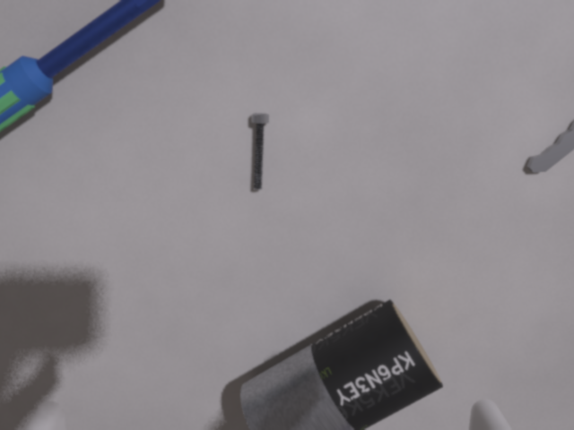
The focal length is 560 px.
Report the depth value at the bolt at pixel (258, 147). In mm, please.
184 millimeters

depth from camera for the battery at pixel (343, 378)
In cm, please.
18.0 centimeters

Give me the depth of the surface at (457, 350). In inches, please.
8.3 inches

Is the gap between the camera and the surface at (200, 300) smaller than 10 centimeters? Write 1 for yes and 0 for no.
0

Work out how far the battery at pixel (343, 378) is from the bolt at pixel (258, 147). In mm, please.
79 millimeters

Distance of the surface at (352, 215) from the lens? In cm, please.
19.6 centimeters

